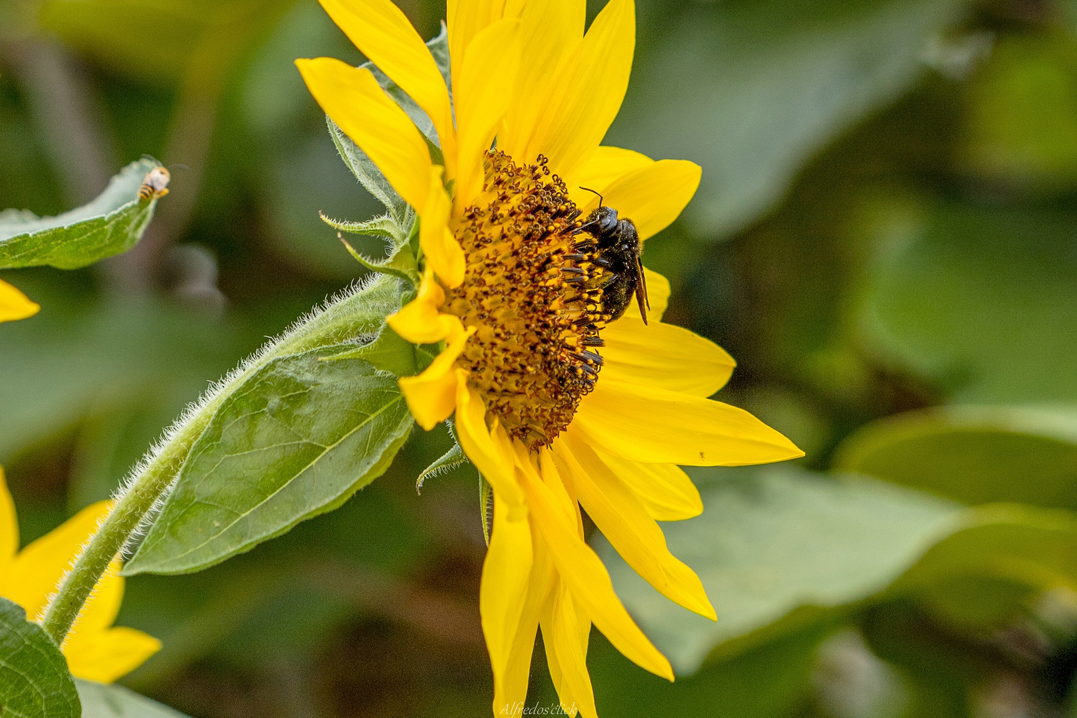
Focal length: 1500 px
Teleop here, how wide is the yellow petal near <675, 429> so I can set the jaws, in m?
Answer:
0.01 m
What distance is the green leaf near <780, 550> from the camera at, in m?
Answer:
0.32 m
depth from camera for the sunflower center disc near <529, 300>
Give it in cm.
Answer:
21 cm
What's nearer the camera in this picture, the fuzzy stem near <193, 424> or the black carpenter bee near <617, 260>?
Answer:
the fuzzy stem
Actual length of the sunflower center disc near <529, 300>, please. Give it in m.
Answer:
0.04 m
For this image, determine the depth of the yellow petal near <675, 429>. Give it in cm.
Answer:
21 cm
